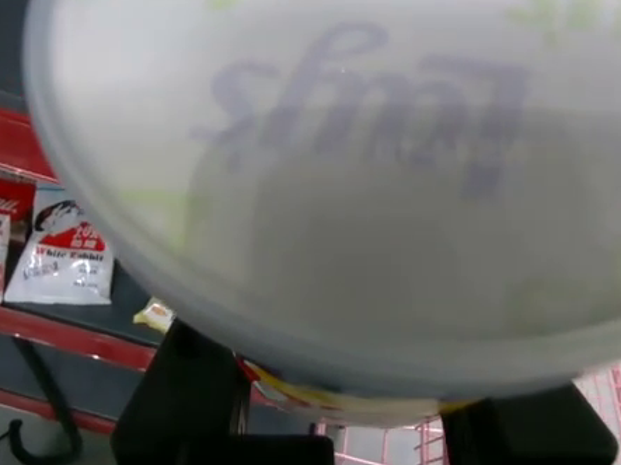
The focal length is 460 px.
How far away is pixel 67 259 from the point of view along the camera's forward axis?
62.4 centimetres

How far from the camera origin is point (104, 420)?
932mm

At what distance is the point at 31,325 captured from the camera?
0.622m

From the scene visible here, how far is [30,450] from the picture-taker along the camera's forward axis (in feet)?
3.041

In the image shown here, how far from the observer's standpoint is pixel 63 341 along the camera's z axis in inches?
24.95

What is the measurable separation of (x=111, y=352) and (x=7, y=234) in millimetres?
217

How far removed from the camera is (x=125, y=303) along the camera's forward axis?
2.103 ft

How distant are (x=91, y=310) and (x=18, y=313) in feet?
0.315

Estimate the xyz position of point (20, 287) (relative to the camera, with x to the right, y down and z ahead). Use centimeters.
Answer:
(-39.7, 7.6, 61.4)

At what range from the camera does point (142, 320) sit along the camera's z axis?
62.4cm

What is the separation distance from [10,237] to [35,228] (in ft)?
0.123

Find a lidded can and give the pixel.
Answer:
(384, 181)

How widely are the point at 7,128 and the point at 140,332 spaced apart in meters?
0.416

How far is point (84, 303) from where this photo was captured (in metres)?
0.623

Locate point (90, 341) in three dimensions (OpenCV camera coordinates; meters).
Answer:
(-0.307, 0.152, 0.629)
